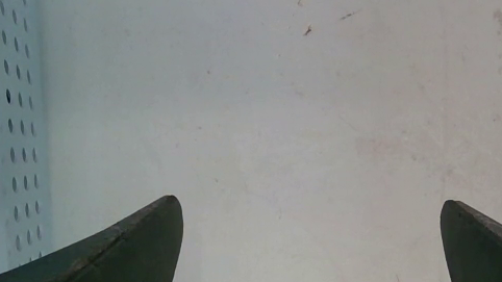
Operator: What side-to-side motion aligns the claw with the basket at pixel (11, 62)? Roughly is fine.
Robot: 0.15m to the left
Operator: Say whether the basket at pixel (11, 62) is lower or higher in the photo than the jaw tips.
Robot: higher
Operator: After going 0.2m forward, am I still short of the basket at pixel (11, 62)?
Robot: no
